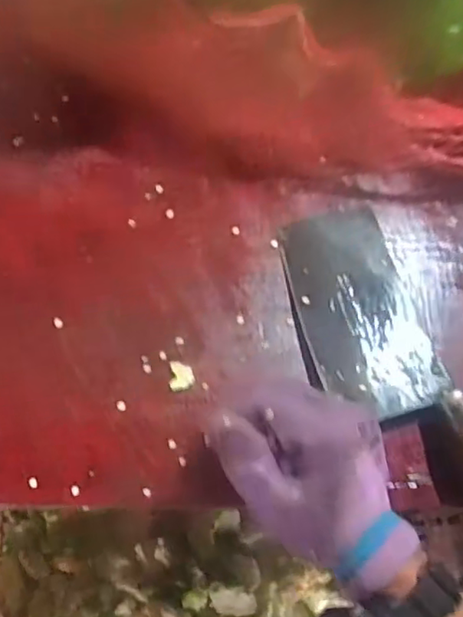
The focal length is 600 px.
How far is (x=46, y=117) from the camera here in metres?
0.46

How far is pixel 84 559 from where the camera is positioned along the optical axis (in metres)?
0.56

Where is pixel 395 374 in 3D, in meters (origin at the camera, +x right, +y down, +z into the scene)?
(0.101, 0.045, 0.389)

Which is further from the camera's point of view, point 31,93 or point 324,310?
point 31,93

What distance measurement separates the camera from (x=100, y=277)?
1.320 ft

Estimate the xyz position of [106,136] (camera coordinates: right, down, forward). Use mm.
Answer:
(-93, -117, 462)

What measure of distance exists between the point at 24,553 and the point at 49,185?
0.37 metres

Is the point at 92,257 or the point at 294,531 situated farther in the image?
the point at 92,257

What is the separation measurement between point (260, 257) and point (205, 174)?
3.00 inches

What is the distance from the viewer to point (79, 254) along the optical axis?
408mm

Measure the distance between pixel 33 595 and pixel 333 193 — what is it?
0.46 meters

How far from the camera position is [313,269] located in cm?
42.3

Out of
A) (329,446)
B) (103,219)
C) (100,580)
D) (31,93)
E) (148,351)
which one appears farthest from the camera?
(100,580)

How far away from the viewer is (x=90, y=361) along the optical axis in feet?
1.23

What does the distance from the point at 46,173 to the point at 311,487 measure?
0.28m

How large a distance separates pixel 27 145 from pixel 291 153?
7.37 inches

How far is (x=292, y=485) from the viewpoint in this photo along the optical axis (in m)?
0.30

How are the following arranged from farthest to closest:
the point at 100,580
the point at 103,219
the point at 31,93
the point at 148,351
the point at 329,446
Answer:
1. the point at 100,580
2. the point at 31,93
3. the point at 103,219
4. the point at 148,351
5. the point at 329,446

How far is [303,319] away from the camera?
406 millimetres

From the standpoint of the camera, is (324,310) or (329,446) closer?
(329,446)

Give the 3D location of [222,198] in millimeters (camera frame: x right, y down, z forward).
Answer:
(-9, -71, 448)

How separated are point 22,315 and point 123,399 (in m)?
0.09

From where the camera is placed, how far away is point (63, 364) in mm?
371
